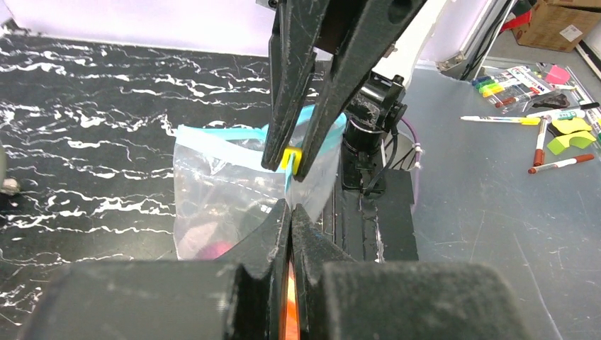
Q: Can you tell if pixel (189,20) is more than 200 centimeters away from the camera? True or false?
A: false
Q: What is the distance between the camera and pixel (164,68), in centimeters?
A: I'd estimate 63.0 centimeters.
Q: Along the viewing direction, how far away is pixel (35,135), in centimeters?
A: Roughly 50.4 centimeters from the viewpoint.
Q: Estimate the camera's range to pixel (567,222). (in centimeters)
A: Estimated at 48.3 centimeters.
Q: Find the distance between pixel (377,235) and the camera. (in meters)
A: 0.444 meters or so.
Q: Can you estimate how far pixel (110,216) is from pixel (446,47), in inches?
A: Around 29.1 inches, point to point.
